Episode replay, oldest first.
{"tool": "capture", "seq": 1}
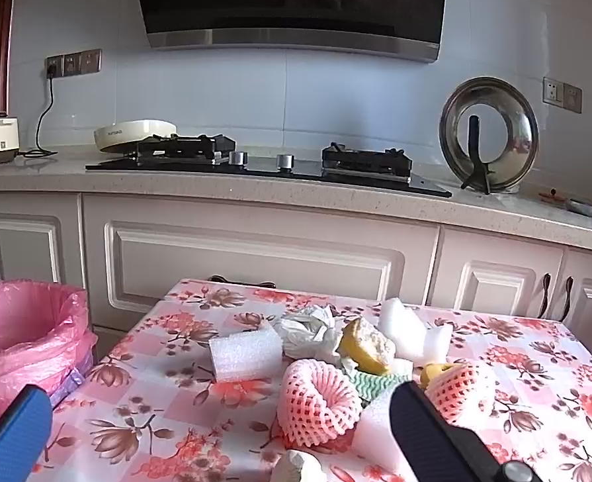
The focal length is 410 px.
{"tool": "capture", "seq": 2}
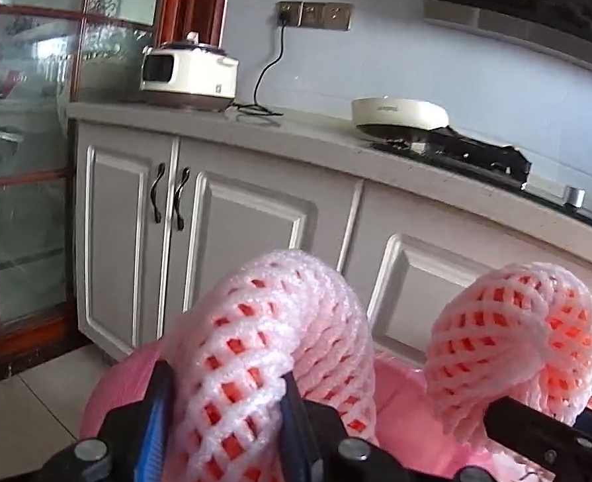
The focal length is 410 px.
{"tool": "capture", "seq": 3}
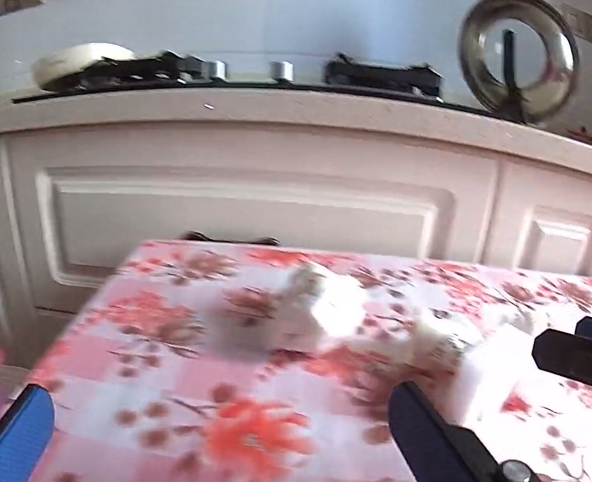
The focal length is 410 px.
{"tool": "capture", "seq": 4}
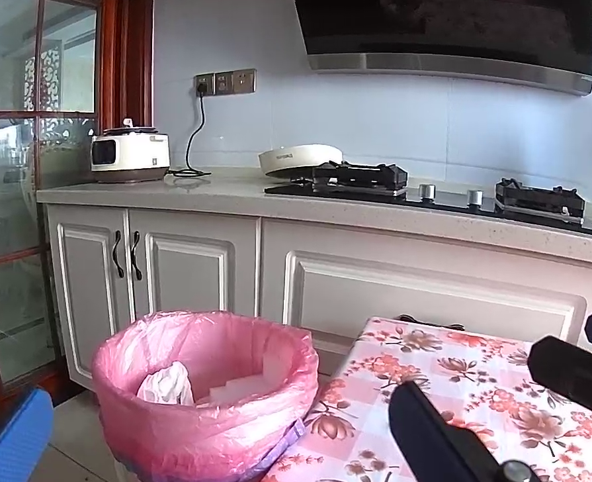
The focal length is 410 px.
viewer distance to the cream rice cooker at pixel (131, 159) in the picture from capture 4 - 1221 mm
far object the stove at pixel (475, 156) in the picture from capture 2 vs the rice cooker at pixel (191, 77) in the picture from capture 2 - the rice cooker
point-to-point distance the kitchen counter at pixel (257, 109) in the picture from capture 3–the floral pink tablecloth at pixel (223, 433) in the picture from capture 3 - 366 mm
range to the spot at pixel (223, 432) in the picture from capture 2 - 85 mm
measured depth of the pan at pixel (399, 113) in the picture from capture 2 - 811 mm
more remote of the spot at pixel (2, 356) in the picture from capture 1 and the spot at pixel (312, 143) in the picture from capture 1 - the spot at pixel (312, 143) in the picture from capture 1
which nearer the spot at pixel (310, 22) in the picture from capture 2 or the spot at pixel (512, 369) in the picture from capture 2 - the spot at pixel (512, 369) in the picture from capture 2
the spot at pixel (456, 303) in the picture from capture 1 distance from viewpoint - 769 mm
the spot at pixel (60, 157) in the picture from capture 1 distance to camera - 1238 mm
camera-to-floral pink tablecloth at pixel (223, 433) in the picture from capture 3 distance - 241 mm
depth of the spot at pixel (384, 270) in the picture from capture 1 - 768 mm
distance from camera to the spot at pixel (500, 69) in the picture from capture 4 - 996 mm
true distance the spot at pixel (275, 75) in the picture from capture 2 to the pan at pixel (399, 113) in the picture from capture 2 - 590 mm
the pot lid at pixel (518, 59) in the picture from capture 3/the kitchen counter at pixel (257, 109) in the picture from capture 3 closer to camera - the kitchen counter
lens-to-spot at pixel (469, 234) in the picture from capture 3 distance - 553 mm
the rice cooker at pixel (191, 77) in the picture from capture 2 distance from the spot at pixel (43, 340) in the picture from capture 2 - 947 mm
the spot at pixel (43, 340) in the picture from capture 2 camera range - 1122 mm
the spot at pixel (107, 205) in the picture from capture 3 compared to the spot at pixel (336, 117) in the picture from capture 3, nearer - the spot at pixel (336, 117) in the picture from capture 3
